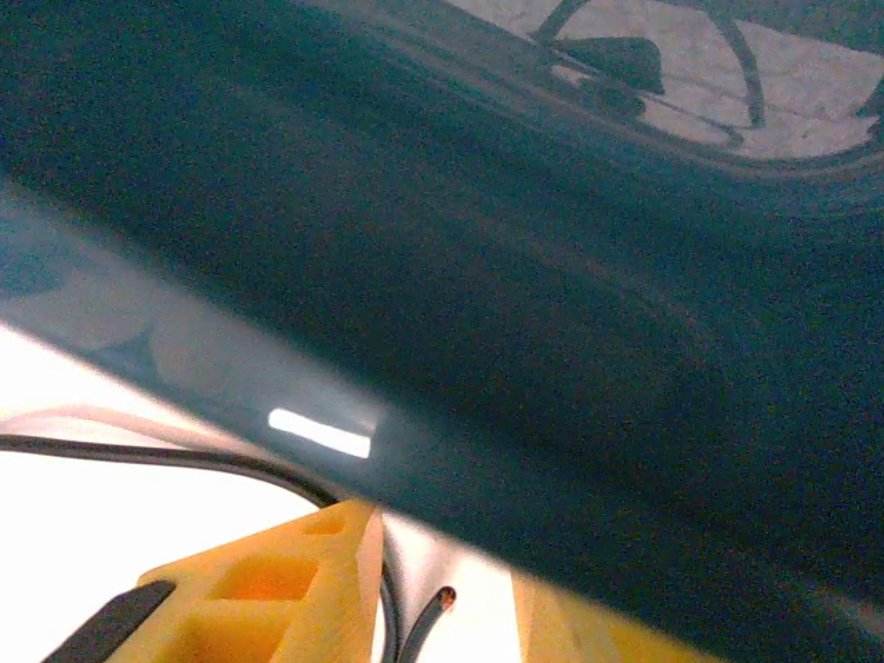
The off-center distance of the teal bin near 484,276 from the gripper centerline is 0.5 centimetres to the right.
To be level with the teal bin near 484,276, the gripper must still advance 1.0 centimetres.
In end-effector coordinates, the vertical delta from the gripper's pointing axis to the teal bin near 484,276 is 4.2 centimetres up.
